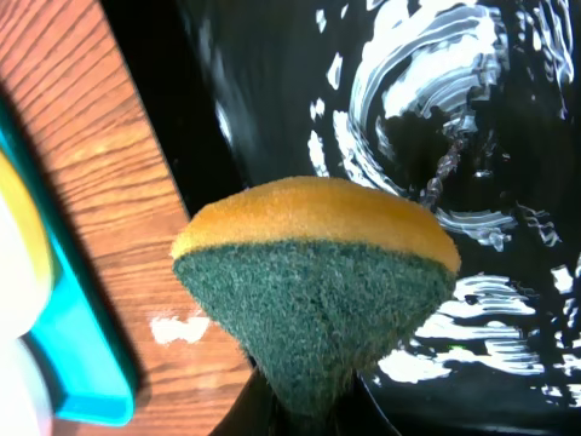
- Along the viewing direction, how far away is pixel (160, 82), in meters?
- The range from the camera to pixel (160, 82) is 0.162m.
- What's the 3D distance the glossy black tray at (501, 145) to pixel (295, 47), in meters?
- The distance from the glossy black tray at (501, 145) to pixel (295, 47) is 0.089m.
- How far off is pixel (184, 46) from whoever took this picture, in meters?
- In this image, the depth of pixel (184, 46) is roughly 0.178m.
- Depth check: is pixel (235, 374) in front of the glossy black tray at (501, 145) from the camera's point of view? Reply YES or NO.
- NO
- Estimate how far from the lens pixel (147, 276) is. In meters, please.
- Pixel (147, 276) has a depth from the camera of 0.264m.
- What's the z-distance of pixel (295, 47) from the camera, in meters?
- Pixel (295, 47) is at a depth of 0.161m.
